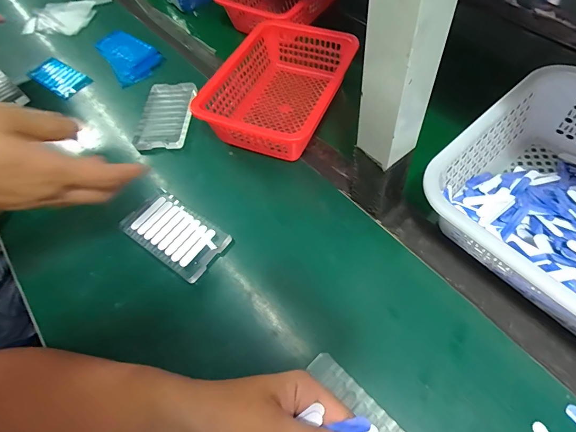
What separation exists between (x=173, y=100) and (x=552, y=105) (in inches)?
20.35

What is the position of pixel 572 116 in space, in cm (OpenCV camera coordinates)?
(34.0, -11.8, 40.5)

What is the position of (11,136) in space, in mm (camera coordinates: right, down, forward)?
(-172, -50, 234)

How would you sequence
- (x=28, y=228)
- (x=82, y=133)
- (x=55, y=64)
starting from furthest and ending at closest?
(x=55, y=64) > (x=82, y=133) > (x=28, y=228)

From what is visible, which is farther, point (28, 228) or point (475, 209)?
point (28, 228)

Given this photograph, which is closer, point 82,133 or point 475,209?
point 475,209

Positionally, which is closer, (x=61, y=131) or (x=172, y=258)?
(x=61, y=131)

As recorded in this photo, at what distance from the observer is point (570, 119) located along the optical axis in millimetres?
408

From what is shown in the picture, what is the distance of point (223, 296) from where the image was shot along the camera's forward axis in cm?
38.4

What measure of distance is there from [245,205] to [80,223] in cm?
21.2

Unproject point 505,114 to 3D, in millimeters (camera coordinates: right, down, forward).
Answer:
(241, -112, 379)

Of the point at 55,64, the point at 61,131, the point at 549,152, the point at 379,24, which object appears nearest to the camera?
the point at 379,24

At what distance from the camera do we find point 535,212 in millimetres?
363

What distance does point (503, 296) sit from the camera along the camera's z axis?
1.112 feet

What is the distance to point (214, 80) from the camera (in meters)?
0.47

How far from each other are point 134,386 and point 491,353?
303mm

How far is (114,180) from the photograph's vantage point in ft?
0.95

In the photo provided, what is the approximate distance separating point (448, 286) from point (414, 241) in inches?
2.29

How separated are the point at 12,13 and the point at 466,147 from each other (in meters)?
0.81

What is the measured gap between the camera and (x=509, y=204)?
37.3 cm

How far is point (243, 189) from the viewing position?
1.501 feet

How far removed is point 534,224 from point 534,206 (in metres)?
0.02

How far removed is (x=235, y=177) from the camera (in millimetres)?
470
